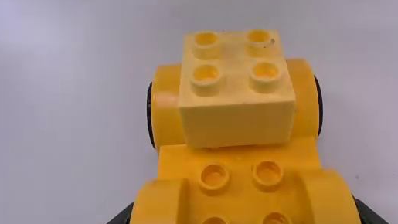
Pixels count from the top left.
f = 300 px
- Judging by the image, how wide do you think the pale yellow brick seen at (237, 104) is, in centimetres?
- Roughly 3.3 centimetres.
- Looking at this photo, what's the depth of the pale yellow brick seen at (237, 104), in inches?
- 3.3 inches from the camera.
